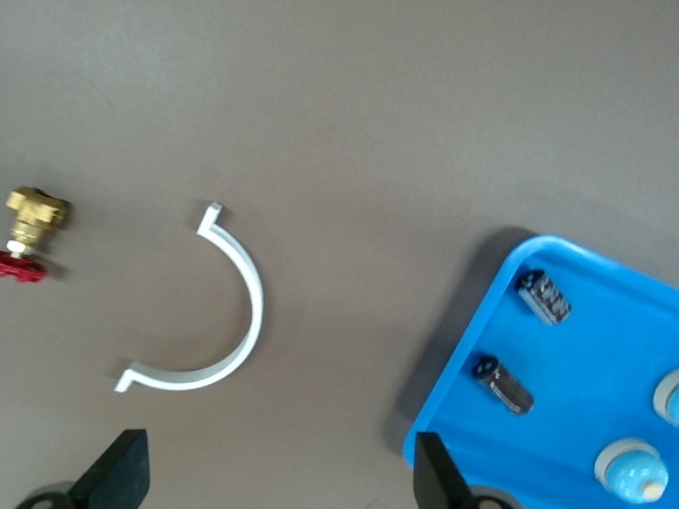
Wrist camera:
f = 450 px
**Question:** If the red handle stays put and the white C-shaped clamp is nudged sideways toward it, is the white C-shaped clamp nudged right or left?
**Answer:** Left

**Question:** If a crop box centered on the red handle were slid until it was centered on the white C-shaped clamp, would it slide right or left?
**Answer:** Right

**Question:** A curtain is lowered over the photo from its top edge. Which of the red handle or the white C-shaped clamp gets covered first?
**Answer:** The red handle

